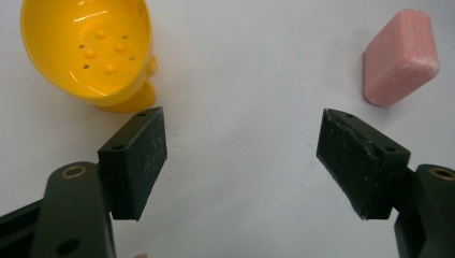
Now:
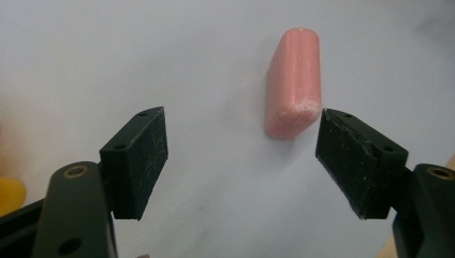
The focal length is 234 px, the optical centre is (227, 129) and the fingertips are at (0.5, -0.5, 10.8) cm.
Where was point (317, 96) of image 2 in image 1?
[435, 57]
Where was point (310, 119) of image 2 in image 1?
[429, 75]
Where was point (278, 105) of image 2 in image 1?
[394, 63]
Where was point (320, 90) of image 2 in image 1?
[436, 55]
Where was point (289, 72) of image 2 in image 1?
[407, 38]
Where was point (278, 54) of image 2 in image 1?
[388, 30]
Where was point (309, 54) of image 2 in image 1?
[425, 28]
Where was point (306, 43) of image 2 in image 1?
[421, 20]
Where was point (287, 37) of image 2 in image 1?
[400, 15]
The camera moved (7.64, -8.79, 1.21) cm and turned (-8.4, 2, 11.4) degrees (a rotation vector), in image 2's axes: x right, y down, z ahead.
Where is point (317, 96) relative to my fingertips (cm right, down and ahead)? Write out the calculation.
Match in image 1: (435, 57)
Lens distortion: small
Corrected for the turn = (435, 57) rotated by (8.4, -2, -11.4) degrees = (413, -21)
Disparity in y = -21 − 96 = -117 px
Pixels from centre = -21 − 129 = -150 px
Depth = (focal length × move down − pixels from centre × move ahead) / disparity = (234 × (-8.79) − (-150) × 1.21) / (-117) = (-2056.86 − (-181.5)) / (-117) = -1875.36 / (-117) = 16.0 cm
Right of the camera = (x − centre x) × depth / focal length = (317 − 227) × 16.0 / 234 = 6.2 cm
Down from the camera = (y − centre y) × depth / focal length = (96 − 129) × 16.0 / 234 = -2.3 cm
From the fingertips = (right, down, depth) − fingertips = (6.2, -2.3, 16.0) − (0.5, -0.5, 10.8) = (5.7, -1.8, 5.2) cm
Between the fingers? no
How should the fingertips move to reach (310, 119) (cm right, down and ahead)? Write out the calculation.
Match in image 1: (429, 75)
Lens distortion: small
Corrected for the turn = (429, 75) rotated by (8.4, -2, -11.4) degrees = (408, 0)
Disparity in y = 0 − 119 = -119 px
Pixels from centre = 0 − 129 = -129 px
Depth = (focal length × move down − pixels from centre × move ahead) / disparity = (234 × (-8.79) − (-129) × 1.21) / (-119) = (-2056.86 − (-156.09)) / (-119) = -1900.77 / (-119) = 16.0 cm
Right of the camera = (x − centre x) × depth / focal length = (310 − 227) × 16.0 / 234 = 5.7 cm
Down from the camera = (y − centre y) × depth / focal length = (119 − 129) × 16.0 / 234 = -0.7 cm
From the fingertips = (right, down, depth) − fingertips = (5.7, -0.7, 16.0) − (0.5, -0.5, 10.8) = (5.2, -0.2, 5.2) cm
Between the fingers? no
